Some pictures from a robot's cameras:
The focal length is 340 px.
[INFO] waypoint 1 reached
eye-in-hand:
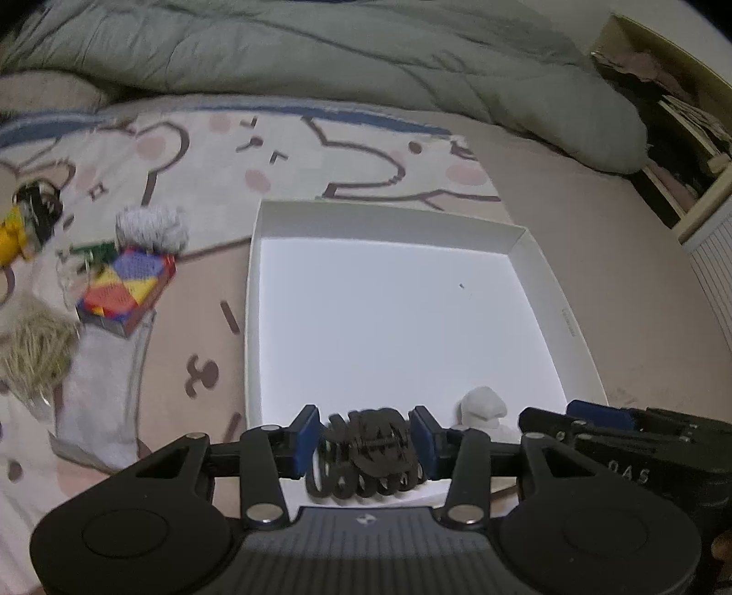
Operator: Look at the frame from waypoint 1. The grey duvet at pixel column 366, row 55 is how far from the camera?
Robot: 51.6 centimetres
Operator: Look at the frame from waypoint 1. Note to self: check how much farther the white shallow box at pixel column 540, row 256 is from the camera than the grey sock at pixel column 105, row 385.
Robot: 15.7 centimetres
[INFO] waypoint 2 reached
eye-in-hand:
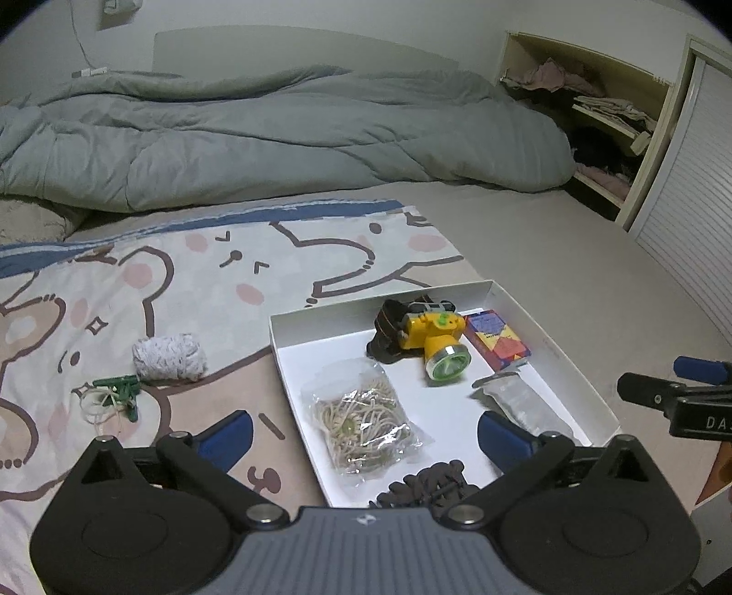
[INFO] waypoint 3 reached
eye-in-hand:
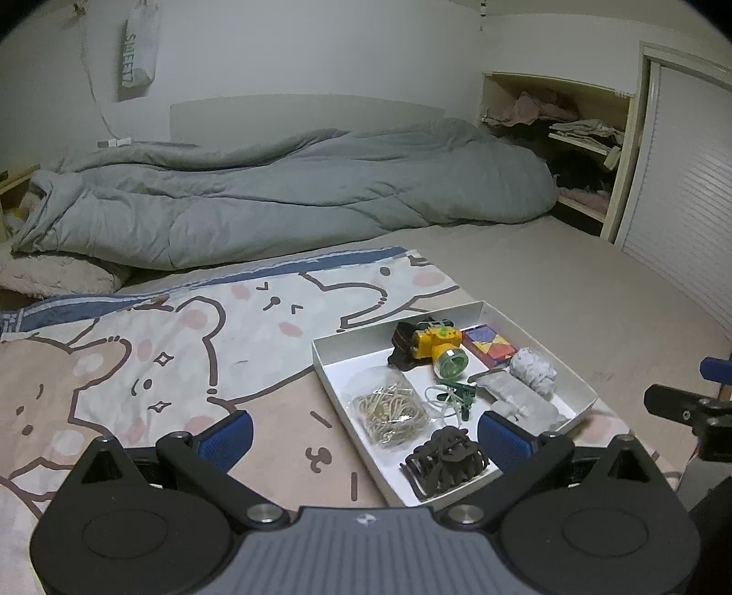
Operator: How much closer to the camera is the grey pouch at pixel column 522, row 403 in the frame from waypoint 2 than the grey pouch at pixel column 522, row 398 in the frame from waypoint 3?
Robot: 8.0 centimetres
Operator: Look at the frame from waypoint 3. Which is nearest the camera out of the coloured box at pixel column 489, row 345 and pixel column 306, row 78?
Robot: the coloured box at pixel column 489, row 345
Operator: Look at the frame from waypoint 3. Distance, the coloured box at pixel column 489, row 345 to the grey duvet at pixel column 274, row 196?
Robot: 62.3 centimetres
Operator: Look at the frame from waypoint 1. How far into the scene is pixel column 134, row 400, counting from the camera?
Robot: 21.1 centimetres
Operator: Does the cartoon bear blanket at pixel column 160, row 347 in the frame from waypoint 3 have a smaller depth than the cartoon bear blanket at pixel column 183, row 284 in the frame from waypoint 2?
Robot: no
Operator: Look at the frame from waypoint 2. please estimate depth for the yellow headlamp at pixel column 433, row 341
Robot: 36.0 centimetres
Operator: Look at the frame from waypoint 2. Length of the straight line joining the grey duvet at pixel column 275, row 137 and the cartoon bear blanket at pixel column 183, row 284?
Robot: 41.2 centimetres
